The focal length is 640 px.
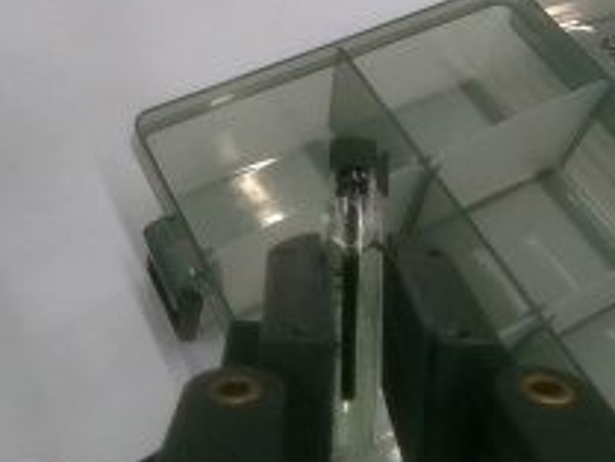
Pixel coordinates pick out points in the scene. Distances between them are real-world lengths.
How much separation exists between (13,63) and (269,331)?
209mm

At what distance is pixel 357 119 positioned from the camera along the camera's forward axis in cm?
19.7

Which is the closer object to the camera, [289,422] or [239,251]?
[289,422]

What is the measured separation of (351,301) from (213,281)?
0.226 ft

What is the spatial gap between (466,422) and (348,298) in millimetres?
23

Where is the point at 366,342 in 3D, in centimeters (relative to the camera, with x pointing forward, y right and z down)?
(9.0, 0.8, 1.6)

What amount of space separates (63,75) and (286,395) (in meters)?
0.201

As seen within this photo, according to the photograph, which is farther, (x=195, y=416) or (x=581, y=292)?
(x=581, y=292)

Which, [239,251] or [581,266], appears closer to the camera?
[239,251]

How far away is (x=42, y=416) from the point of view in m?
0.172

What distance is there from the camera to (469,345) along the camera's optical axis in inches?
2.86

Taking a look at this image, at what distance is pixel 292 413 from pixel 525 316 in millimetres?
90

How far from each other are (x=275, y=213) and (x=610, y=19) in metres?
0.146

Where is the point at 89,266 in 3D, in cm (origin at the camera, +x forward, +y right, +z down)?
(19.6, -6.8, 1.1)

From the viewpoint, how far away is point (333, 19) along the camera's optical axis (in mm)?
258

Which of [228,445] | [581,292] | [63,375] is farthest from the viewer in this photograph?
[63,375]

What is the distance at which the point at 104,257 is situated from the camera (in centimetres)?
19.8

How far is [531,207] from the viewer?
0.698 ft

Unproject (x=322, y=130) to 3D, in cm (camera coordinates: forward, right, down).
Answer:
(21.8, 0.5, -3.4)

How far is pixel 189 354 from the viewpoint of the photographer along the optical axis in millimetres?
183

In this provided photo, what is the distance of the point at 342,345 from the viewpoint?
90 millimetres

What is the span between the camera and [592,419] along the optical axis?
0.063 meters

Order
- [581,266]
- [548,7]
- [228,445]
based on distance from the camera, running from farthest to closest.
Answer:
[548,7] > [581,266] > [228,445]
